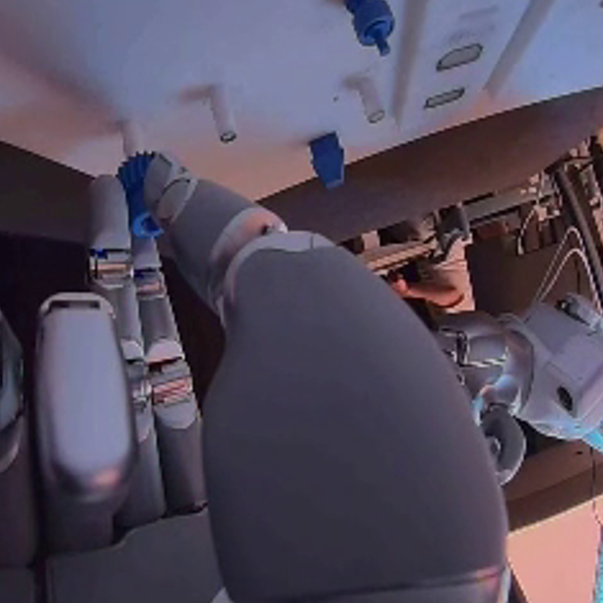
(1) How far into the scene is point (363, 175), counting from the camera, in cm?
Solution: Close to 31.7 centimeters.
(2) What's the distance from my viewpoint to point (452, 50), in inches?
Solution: Approximately 5.5 inches.
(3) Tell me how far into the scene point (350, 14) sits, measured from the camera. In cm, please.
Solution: Close to 11.4 centimeters.
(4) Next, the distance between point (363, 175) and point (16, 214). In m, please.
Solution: They're about 0.281 meters apart.
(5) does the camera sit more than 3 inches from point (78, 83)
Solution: Yes
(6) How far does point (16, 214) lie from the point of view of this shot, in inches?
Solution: Roughly 5.9 inches.
